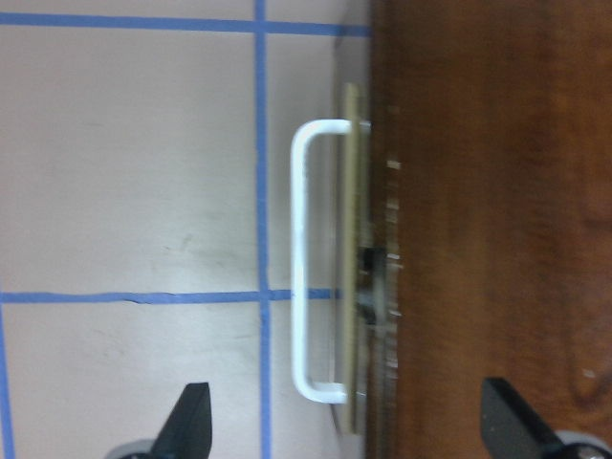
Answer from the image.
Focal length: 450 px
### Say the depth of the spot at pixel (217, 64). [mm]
About 387 mm.

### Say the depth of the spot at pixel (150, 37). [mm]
About 377 mm.

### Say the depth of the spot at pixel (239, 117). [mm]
About 397 mm.

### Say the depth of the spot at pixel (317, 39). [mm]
About 390 mm.

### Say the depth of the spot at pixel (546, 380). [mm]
About 229 mm.

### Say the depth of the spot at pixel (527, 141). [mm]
About 208 mm.

